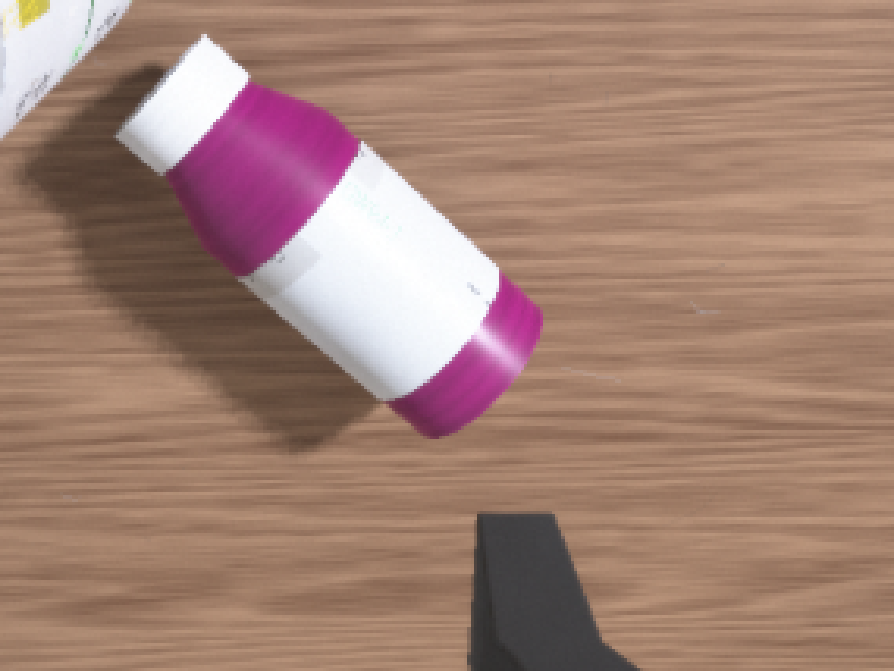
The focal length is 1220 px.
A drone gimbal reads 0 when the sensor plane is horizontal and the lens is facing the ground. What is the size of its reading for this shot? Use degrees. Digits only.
24
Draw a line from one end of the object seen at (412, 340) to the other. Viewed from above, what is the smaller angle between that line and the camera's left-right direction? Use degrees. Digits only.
45
